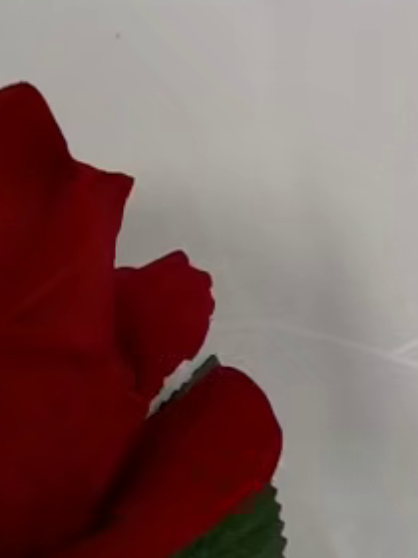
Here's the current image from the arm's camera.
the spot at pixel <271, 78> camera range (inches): 6
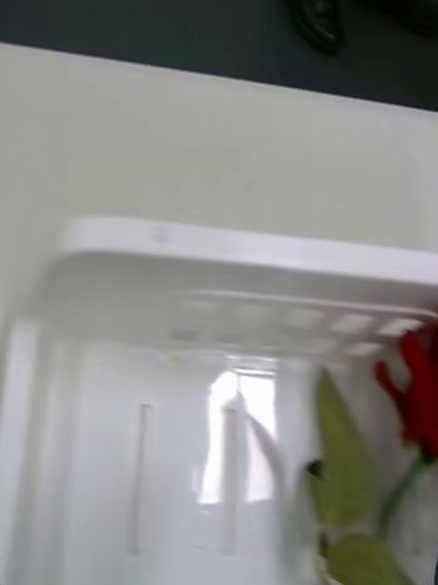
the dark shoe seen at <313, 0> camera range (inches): 52
